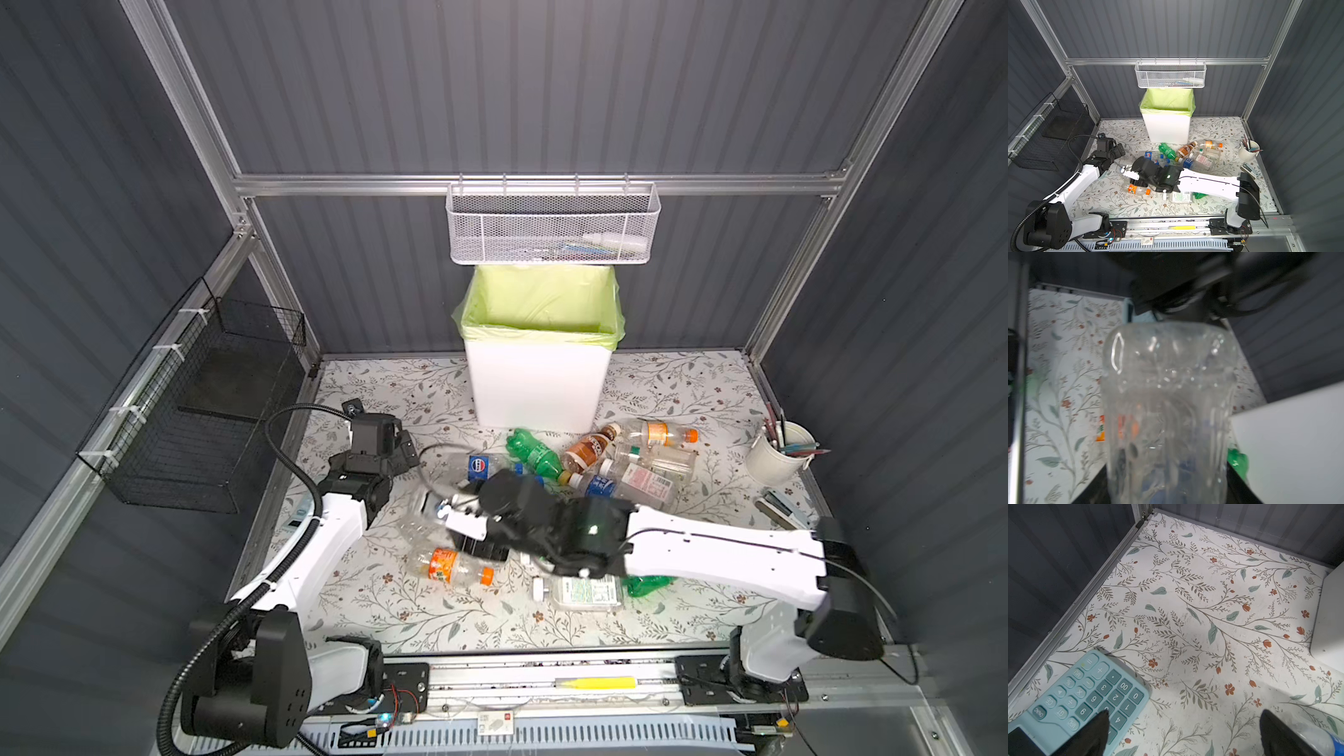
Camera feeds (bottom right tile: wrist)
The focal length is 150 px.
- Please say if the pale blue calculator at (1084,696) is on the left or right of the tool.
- left
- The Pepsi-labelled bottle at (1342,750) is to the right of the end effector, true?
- yes
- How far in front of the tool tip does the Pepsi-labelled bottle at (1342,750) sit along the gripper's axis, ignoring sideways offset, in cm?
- ~3.1 centimetres
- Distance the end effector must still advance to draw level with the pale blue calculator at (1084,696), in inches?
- ~3.5 inches
